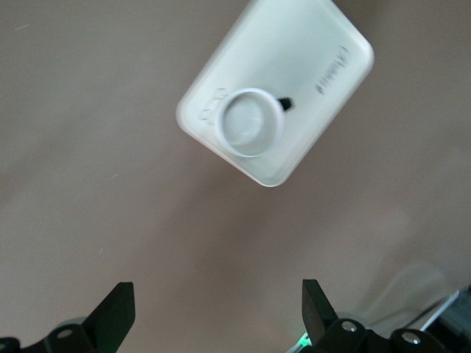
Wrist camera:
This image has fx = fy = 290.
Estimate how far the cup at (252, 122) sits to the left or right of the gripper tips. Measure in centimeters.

4 cm right

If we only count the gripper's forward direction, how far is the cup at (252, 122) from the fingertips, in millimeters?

around 333 mm

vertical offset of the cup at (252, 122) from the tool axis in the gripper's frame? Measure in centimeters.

13 cm up

